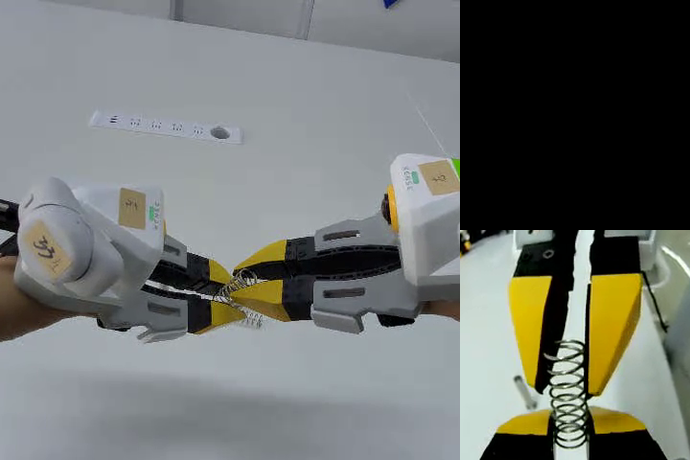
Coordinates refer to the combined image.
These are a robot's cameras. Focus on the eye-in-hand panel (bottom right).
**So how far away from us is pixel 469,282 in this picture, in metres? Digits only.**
0.800

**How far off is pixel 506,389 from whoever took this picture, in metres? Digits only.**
0.351

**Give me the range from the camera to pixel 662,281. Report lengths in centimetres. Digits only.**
107.0

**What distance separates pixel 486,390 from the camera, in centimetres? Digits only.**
35.5

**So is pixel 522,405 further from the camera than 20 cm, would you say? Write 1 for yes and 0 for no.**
1

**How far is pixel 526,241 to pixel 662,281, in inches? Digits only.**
43.1

